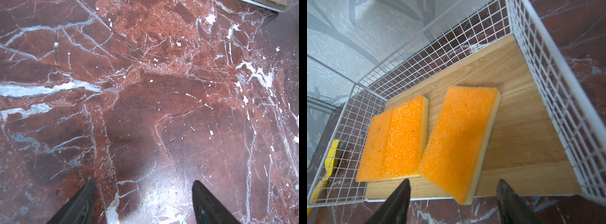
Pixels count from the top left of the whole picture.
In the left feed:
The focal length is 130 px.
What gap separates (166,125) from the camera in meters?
0.152

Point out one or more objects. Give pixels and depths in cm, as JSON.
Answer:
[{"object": "floor", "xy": [139, 117], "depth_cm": 14.1}]

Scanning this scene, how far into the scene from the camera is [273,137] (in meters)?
0.217

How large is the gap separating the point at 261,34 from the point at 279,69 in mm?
68

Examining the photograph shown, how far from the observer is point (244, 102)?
8.08 inches

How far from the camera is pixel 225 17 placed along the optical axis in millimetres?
219

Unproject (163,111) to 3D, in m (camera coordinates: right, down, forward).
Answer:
(0.016, 0.000, 0.153)

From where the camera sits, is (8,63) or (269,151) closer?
(8,63)

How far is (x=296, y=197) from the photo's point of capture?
214mm

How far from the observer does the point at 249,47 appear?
0.230 m

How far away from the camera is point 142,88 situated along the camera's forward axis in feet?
0.484

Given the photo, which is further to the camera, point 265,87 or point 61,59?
point 265,87

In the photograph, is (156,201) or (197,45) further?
(197,45)

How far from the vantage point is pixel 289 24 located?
290 millimetres

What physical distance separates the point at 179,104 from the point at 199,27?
0.377ft

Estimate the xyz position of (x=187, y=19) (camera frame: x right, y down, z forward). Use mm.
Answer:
(52, -120, 188)

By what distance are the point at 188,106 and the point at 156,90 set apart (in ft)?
0.148
